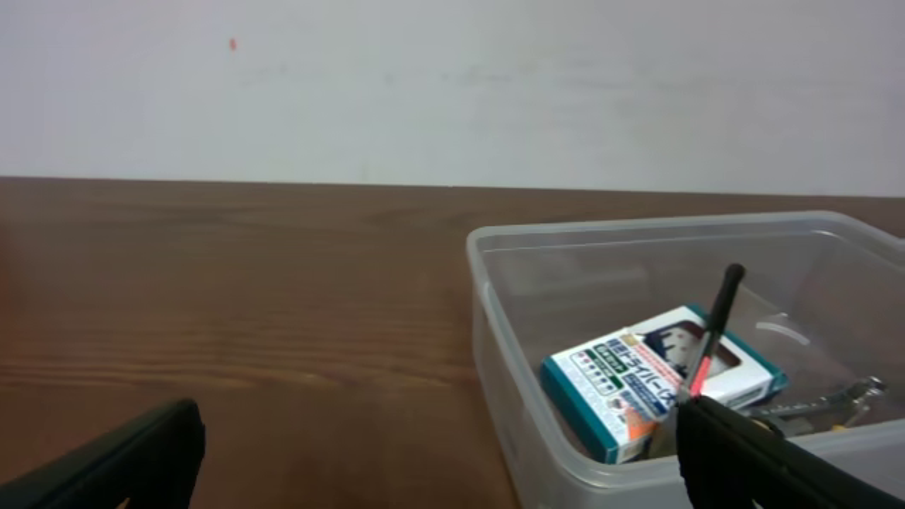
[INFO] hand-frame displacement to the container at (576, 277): Right by 9.1 cm, then down by 9.6 cm, then forward by 23.4 cm.
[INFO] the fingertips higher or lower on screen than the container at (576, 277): Lower.
